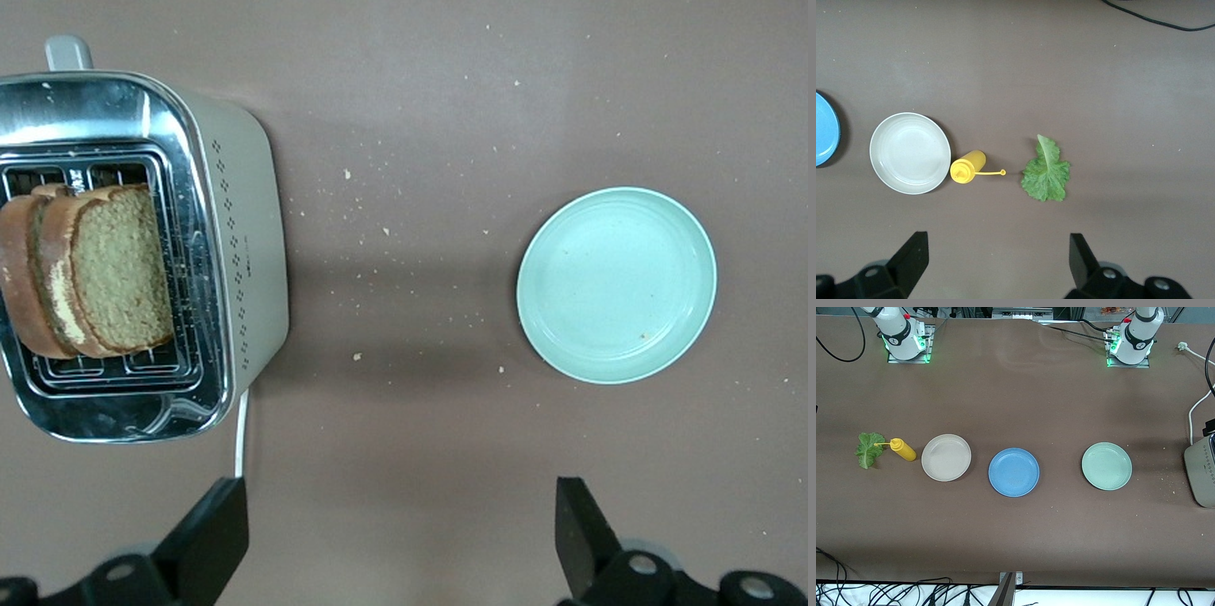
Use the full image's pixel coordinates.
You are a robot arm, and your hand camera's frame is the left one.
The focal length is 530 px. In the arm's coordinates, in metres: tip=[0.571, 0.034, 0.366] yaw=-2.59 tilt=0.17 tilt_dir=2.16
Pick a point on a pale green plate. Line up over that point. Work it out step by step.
Pale green plate: pixel (616, 285)
Spot straight below the gripper: (423, 257)
Offset right in the image ≈ 0.197 m
Offset up in the image ≈ -0.032 m
Image right, in the arm's axes = (cos(yaw), sin(yaw)) = (cos(-2.59), sin(-2.59)) = (-0.852, -0.524)
Image up, in the arm's axes = (-sin(yaw), cos(yaw)) = (0.524, -0.852)
Move = offset right · image right + offset up · image up = 0.197 · (-0.852, -0.524) + (-0.032) · (0.524, -0.852) = (-0.185, -0.076) m
Goal = tip + move = (0.571, 0.034) + (-0.185, -0.076) = (0.386, -0.042) m
Length of the move = √((-0.185)² + (-0.076)²) = 0.200 m
Lined up before moving (within 0.02 m)? 0.200 ≥ 0.02, so no
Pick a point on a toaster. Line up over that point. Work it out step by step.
Toaster: pixel (245, 228)
Spot straight below the gripper: (423, 257)
Offset right in the image ≈ -0.132 m
Offset up in the image ≈ 0.048 m
Image right, in the arm's axes = (cos(yaw), sin(yaw)) = (cos(-2.59), sin(-2.59)) = (-0.852, -0.524)
Image up, in the arm's axes = (-sin(yaw), cos(yaw)) = (0.524, -0.852)
Move = offset right · image right + offset up · image up = -0.132 · (-0.852, -0.524) + 0.048 · (0.524, -0.852) = (0.138, 0.028) m
Goal = tip + move = (0.571, 0.034) + (0.138, 0.028) = (0.709, 0.062) m
Length of the move = √(0.138² + 0.028²) = 0.141 m
Lined up before moving (within 0.02 m)? 0.141 ≥ 0.02, so no
